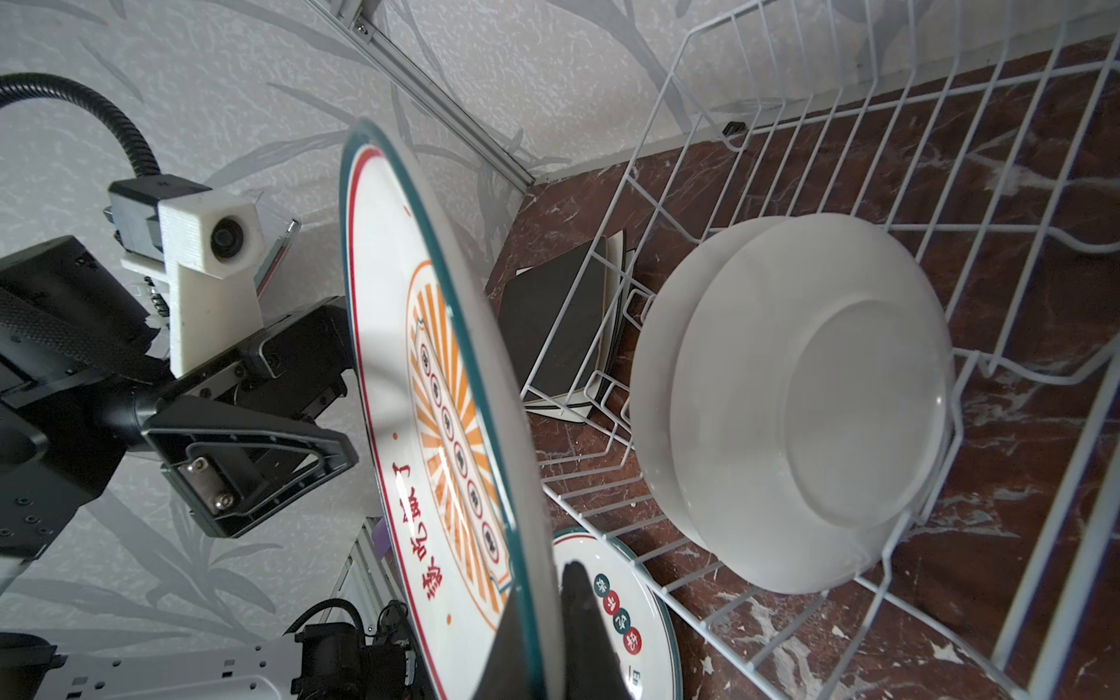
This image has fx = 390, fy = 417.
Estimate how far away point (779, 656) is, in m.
0.270
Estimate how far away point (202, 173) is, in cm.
56.9
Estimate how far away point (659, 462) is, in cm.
20.7
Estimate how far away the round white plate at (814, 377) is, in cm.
19.0
